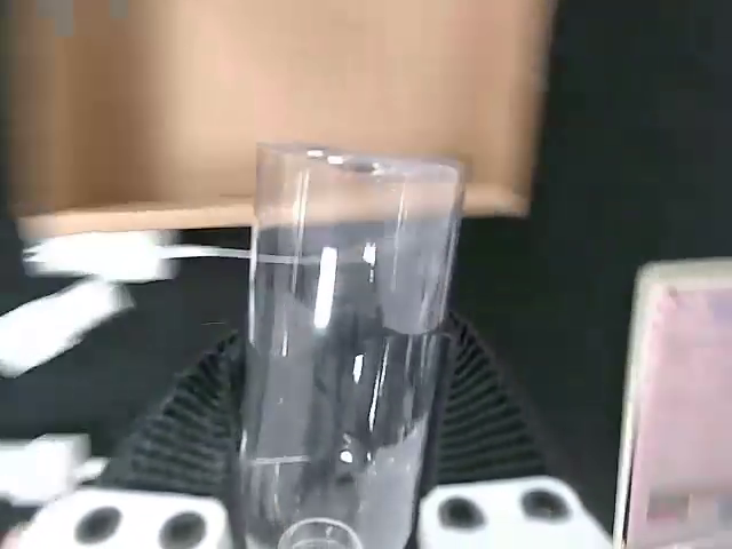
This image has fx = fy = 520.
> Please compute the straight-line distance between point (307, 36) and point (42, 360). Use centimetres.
About 16.9 centimetres.
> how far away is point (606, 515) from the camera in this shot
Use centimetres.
Roughly 27.1 centimetres.
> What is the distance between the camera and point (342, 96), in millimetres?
Approximately 208 millimetres.
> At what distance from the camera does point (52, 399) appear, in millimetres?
That's 218 millimetres.
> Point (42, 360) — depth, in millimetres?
214 millimetres or so.
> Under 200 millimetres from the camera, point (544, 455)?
Yes
